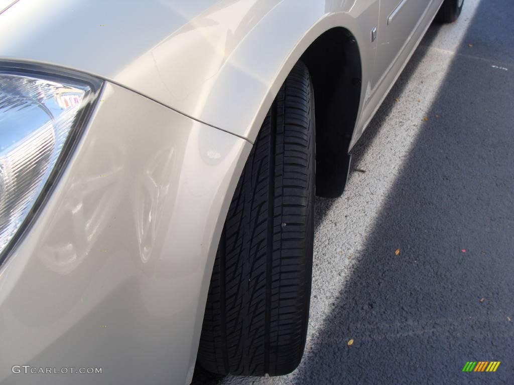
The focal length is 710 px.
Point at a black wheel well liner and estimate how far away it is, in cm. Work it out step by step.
Location: (335, 106)
Opposite edges: (331, 196), (336, 27)
Span in pixels = sqrt((336 - 331)^2 + (196 - 27)^2) = 169 px
Physical span: about 48.0 cm
Distance from the camera = focal length * physical span / span in pixels = 710 * 48.0 / 169 = 201.7 cm
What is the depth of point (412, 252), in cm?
217.6
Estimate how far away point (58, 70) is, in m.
1.25
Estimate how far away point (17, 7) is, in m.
1.32
